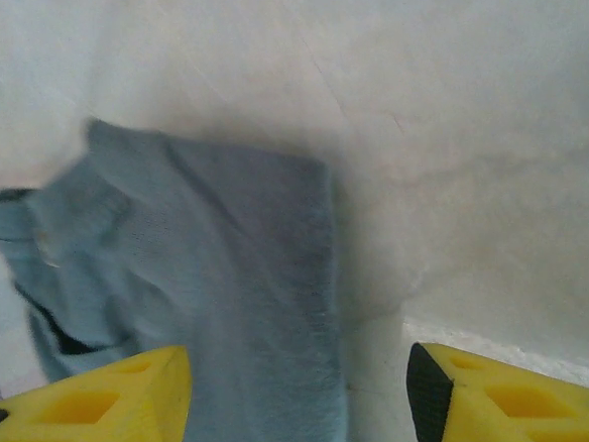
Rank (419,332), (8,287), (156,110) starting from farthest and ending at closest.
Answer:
(8,287) → (156,110) → (419,332)

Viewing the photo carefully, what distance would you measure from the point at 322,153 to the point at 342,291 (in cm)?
4.8

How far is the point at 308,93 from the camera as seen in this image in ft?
0.407

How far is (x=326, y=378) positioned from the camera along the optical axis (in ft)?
0.437

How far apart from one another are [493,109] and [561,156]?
0.060 feet

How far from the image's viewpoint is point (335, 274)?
133mm

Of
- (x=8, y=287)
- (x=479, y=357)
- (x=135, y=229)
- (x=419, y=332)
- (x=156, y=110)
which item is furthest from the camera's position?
(x=8, y=287)

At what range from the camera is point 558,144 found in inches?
3.46

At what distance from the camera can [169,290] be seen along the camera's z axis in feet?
0.492

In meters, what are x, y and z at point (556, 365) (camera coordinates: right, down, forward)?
(0.067, 0.037, 0.101)

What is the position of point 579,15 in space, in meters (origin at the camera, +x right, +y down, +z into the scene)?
(0.058, -0.042, 0.080)

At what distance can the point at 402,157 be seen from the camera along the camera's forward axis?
111 millimetres

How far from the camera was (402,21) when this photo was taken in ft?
0.331

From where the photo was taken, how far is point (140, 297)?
16.4 cm

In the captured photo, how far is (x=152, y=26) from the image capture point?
0.524 ft

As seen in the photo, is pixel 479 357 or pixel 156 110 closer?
pixel 479 357

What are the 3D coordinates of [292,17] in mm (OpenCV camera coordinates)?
(0, -62, 120)

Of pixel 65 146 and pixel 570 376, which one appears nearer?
pixel 570 376

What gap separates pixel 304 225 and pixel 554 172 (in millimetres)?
67

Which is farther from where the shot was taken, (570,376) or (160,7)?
(160,7)

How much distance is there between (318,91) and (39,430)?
0.105 meters

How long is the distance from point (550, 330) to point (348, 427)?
88 mm
